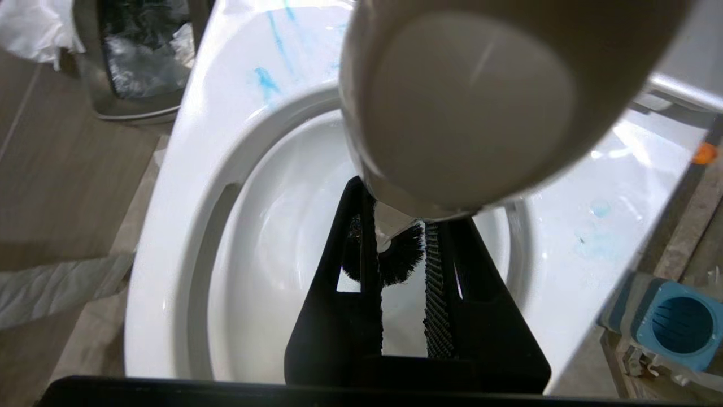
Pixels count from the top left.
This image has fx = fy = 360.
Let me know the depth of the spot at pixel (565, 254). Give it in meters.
The depth is 0.286 m.
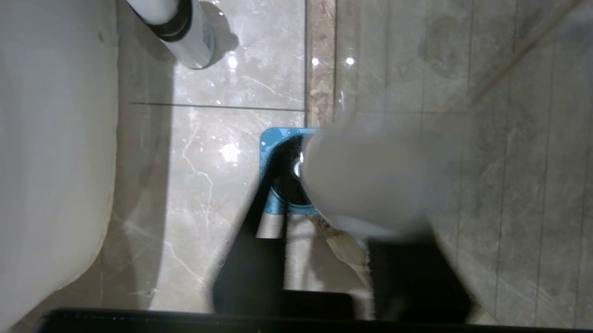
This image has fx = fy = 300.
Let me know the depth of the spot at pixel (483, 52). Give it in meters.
The depth is 0.521 m.
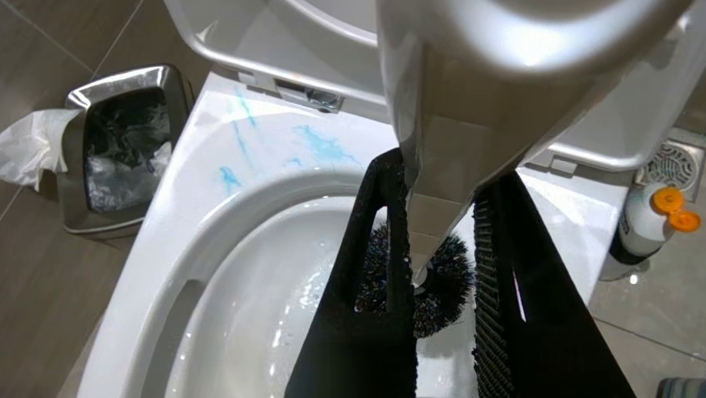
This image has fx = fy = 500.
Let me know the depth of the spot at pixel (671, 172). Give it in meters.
The depth is 0.797 m.
